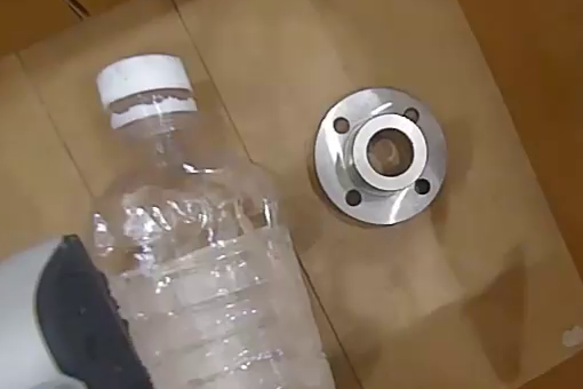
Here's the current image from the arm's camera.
Tell me how wide the round metal fitting at [380, 156] is. Roughly is fine. 6 centimetres
How far off is the round metal fitting at [380, 156] from whoever took this picture? Roughly is fine. 24 centimetres
